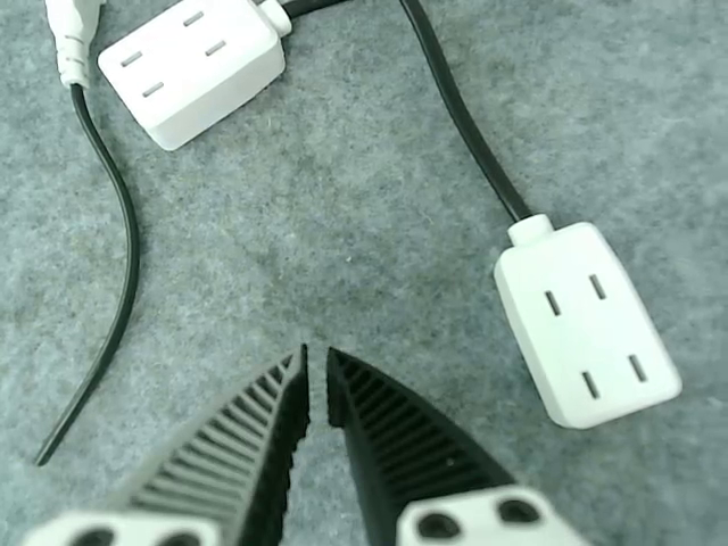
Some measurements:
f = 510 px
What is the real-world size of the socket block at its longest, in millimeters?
56 millimeters

